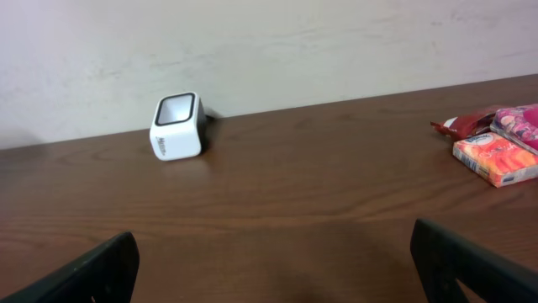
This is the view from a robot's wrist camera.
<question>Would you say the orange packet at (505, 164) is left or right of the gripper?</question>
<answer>I'd say right.</answer>
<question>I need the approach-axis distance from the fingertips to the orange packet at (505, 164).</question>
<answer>That'd be 20.7 centimetres.</answer>
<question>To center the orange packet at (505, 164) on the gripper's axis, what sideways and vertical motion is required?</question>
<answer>Go 27.5 centimetres right and 7.3 centimetres down.</answer>
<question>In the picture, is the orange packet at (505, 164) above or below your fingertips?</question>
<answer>The orange packet at (505, 164) appears above the fingertips in the picture.</answer>
